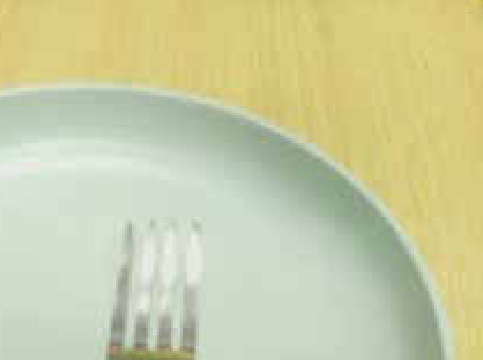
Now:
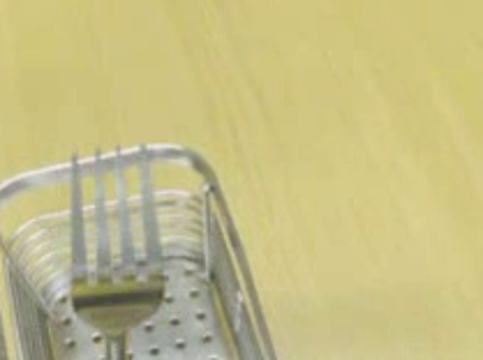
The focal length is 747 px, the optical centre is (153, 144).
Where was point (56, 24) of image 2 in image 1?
out of view
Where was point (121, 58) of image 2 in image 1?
out of view
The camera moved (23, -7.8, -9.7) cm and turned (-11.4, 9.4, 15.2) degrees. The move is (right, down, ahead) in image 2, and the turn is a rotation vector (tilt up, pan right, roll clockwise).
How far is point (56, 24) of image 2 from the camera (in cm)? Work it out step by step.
Match in image 1: out of view, so can't triangulate
Depth by eye ≈ 41.2 cm
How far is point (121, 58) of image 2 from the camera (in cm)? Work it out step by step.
Match in image 1: out of view, so can't triangulate
Depth by eye ≈ 39.2 cm
